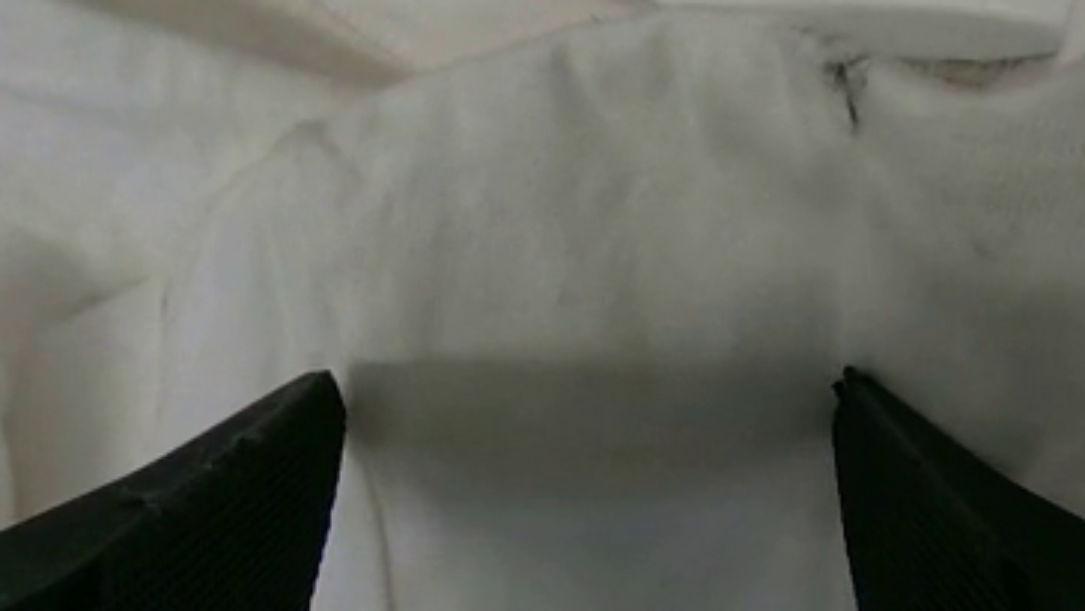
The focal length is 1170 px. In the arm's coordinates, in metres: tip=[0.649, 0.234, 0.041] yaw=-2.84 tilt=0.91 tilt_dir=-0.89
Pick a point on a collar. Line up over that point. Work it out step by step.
Collar: at (842, 93)
Going straight down, the gripper lands at: (585, 397)
Error right in the picture ≈ 0.032 m
Error up in the picture ≈ 0.038 m
Picture right, in the arm's axes = (cos(yaw), sin(yaw)) = (cos(-2.84), sin(-2.84)) = (-0.955, -0.297)
Picture up, in the arm's axes = (-sin(yaw), cos(yaw)) = (0.297, -0.955)
Move = error right × picture right + error up × picture up = 0.032 × (-0.955, -0.297) + 0.038 × (0.297, -0.955) = (-0.019, -0.046) m
New position = tip + move = (0.649, 0.234) + (-0.019, -0.046) = (0.630, 0.188) m
Length of the move = √((-0.019)² + (-0.046)²) = 0.050 m
Lined up before the move (within 0.02 m)? 0.050 ≥ 0.02, so no
